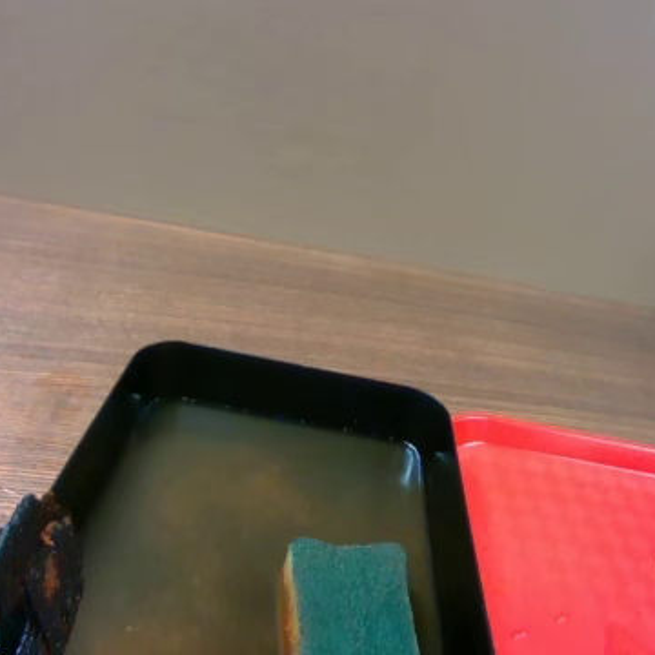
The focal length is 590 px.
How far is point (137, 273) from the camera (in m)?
0.480
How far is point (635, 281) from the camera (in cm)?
68.6
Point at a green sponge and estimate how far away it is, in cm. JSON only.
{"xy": [344, 581], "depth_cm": 24.9}
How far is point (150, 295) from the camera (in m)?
0.458
